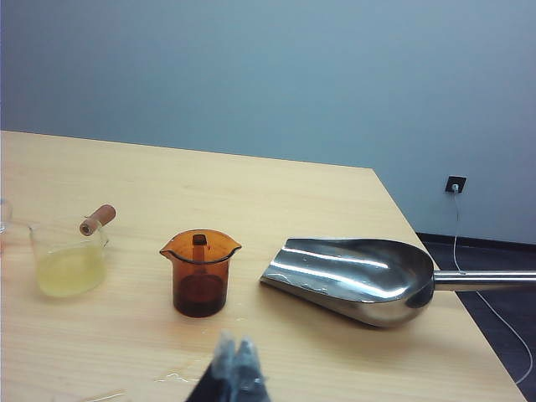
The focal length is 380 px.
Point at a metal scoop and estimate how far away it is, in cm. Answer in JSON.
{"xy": [353, 275], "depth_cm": 39.2}
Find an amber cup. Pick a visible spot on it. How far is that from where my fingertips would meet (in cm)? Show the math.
Where the fingertips would meet: pixel (237, 348), depth ≈ 9.6 cm
Amber cup: pixel (200, 272), depth ≈ 32.4 cm
Forward = object depth − fingertip depth = 32.4 − 9.6 = 22.8 cm
Right of the fingertips ≈ -5.3 cm
Down from the fingertips ≈ 2.5 cm
Distance = √(forward² + right² + down²) = √(22.8² + (-5.3)² + 2.5²) = 23.5 cm
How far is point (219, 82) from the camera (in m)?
1.694
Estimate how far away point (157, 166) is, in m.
0.676
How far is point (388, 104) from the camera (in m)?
1.788
